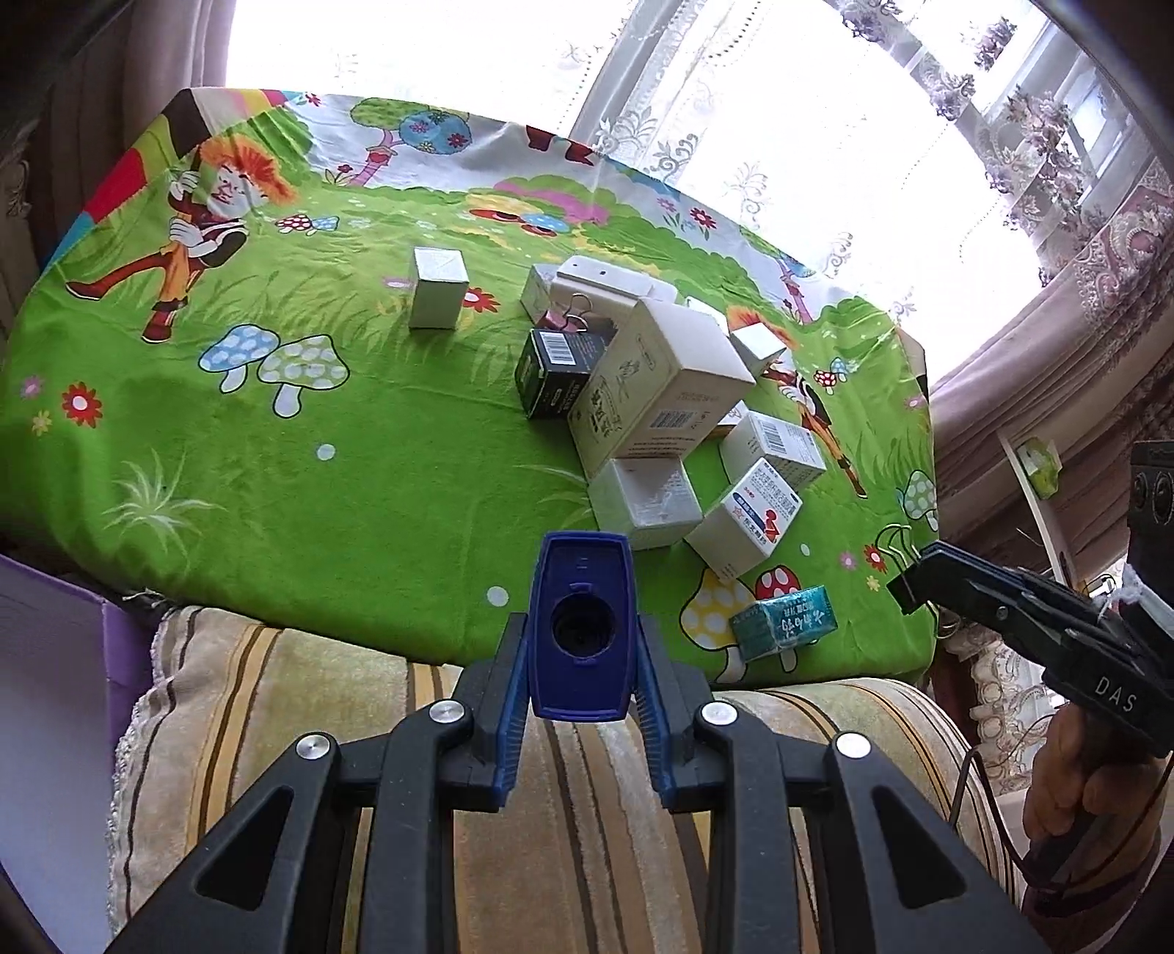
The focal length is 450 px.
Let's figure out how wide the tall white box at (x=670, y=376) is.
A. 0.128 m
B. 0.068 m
B.
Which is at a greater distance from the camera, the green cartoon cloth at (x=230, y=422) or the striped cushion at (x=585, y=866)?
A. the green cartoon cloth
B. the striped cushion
A.
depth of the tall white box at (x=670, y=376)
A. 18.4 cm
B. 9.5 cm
A.
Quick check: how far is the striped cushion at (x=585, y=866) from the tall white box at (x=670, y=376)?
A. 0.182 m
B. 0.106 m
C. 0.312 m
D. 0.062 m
A.
